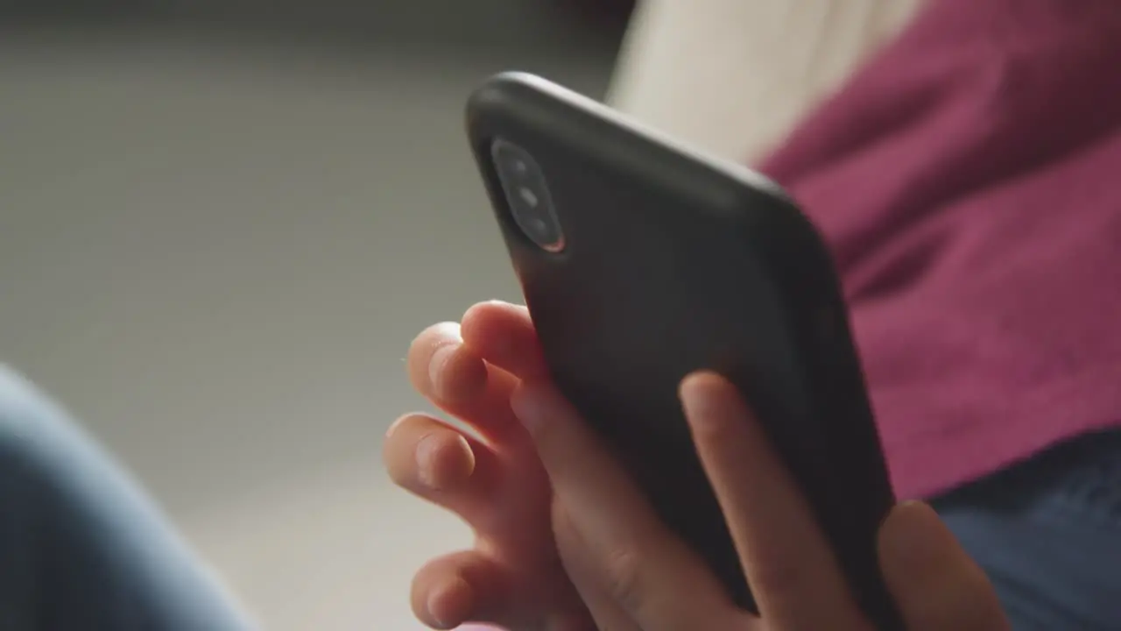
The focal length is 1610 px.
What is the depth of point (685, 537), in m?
0.361
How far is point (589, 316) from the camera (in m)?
0.340
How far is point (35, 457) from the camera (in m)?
0.419
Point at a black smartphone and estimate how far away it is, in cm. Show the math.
Pixel: (679, 311)
Endpoints: (495, 78), (898, 626)
Size in pixels = √((898 − 495)² + (626 − 78)²) = 680 px
True size ≈ 12.8 cm
Depth = focal length × true size ÷ size in pixels = 1610 × 12.8 ÷ 680 = 30.3 cm
